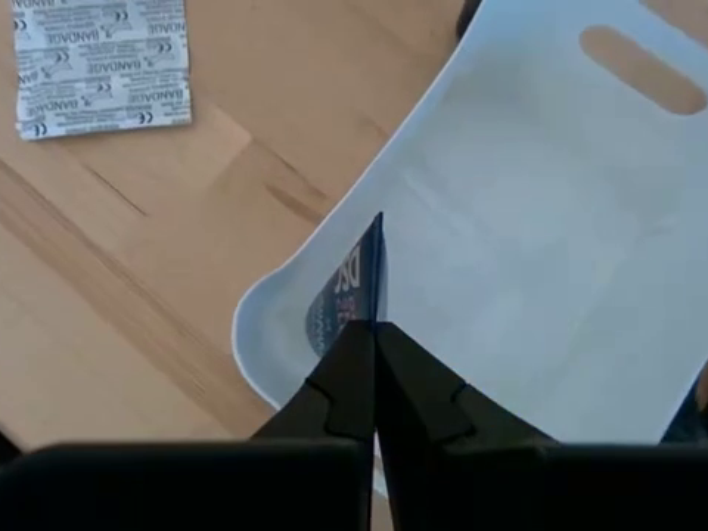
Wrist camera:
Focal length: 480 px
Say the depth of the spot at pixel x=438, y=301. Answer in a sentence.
It's 24.3 cm away.
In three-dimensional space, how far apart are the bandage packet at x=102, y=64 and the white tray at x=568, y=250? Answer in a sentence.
It comes to 26.2 cm.
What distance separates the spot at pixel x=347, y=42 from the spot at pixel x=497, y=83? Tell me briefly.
Somewhere around 8.4 cm.
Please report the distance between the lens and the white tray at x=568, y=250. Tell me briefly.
Somewhere near 25.1 cm.
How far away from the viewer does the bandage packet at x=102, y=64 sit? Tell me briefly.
24.5 cm.
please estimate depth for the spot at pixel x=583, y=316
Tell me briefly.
Roughly 24.4 cm from the viewpoint.
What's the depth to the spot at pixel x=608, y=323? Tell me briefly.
Close to 23.8 cm.
